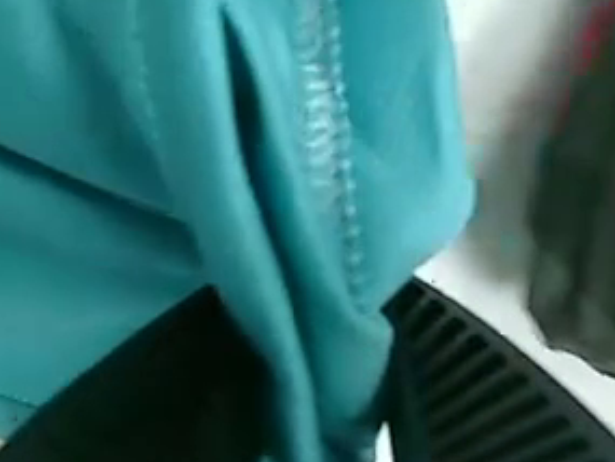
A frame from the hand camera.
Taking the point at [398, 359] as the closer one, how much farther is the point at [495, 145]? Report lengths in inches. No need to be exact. 5 inches
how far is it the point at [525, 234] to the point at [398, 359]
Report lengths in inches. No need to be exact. 5 inches
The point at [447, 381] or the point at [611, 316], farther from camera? the point at [611, 316]
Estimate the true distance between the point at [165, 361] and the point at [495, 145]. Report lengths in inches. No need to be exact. 6 inches
